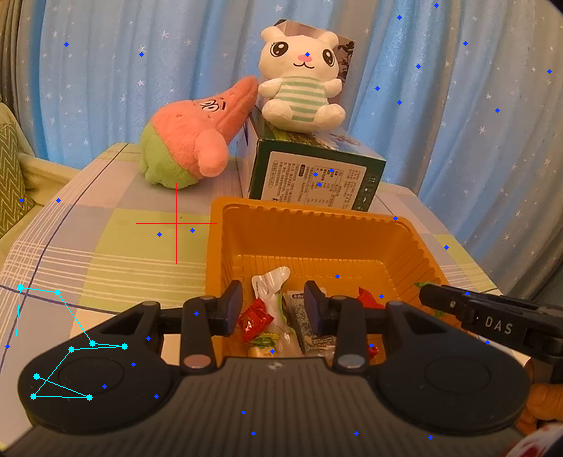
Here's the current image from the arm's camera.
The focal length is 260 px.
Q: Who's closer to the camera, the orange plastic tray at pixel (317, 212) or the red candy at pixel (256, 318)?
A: The red candy.
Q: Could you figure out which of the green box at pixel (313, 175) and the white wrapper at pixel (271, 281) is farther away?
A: The green box.
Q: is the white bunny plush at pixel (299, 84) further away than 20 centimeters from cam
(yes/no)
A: Yes.
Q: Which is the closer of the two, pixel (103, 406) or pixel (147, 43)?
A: Pixel (103, 406).
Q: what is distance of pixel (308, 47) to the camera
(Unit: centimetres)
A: Roughly 31.7 centimeters.
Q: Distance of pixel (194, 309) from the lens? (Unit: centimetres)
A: Roughly 8.9 centimeters.
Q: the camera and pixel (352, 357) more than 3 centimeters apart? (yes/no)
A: Yes.
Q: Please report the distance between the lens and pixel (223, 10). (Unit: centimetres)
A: Roughly 52.8 centimeters.
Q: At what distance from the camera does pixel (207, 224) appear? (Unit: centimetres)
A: Roughly 36.0 centimeters.
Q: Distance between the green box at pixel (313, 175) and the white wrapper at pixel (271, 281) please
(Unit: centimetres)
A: Roughly 17.7 centimeters.
